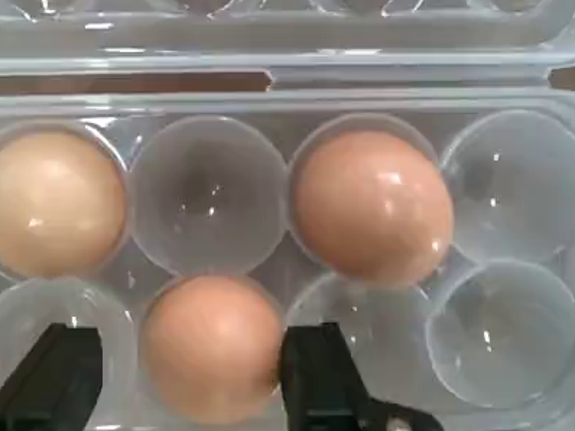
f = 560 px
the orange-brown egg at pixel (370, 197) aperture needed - 5 cm.
